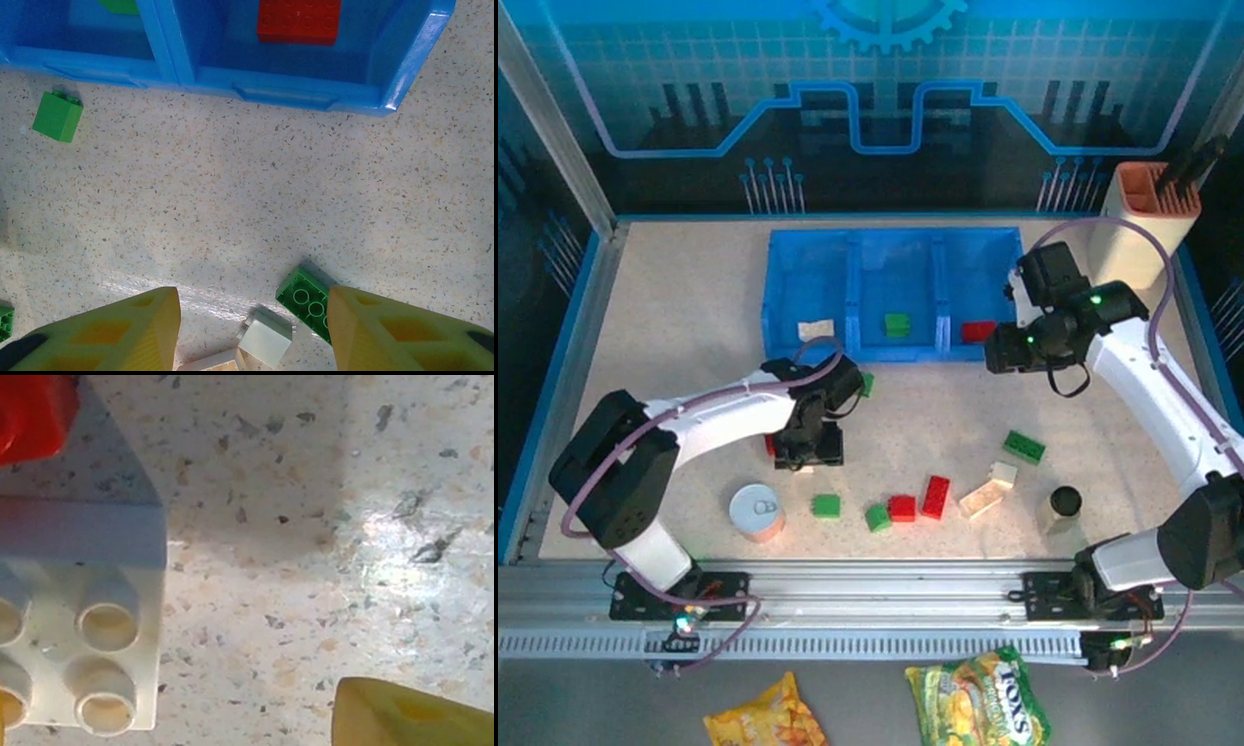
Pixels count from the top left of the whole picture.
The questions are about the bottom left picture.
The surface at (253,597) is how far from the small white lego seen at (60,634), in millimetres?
37 millimetres
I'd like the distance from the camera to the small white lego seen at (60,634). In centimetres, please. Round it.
9 centimetres
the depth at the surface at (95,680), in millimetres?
97 millimetres
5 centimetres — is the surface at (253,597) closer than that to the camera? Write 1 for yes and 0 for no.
0
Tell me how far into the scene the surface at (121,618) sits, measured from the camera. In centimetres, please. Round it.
9 centimetres
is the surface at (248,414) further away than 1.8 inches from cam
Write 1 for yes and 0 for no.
1
